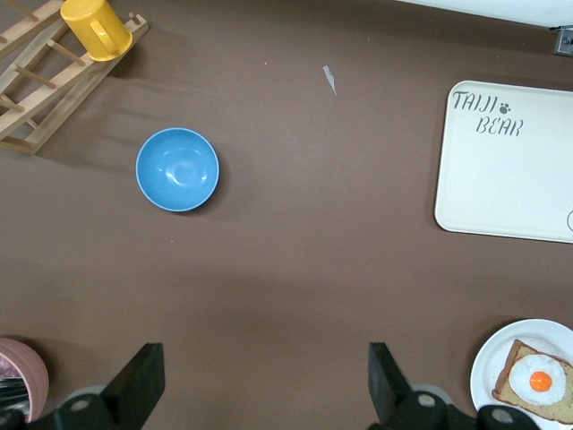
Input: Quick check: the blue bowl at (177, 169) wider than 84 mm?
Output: yes
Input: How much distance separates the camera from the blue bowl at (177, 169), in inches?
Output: 23.5 in
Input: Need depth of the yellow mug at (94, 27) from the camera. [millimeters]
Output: 488 mm
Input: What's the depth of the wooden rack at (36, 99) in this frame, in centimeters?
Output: 52.5 cm
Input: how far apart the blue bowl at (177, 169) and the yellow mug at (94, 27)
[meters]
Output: 0.232 m
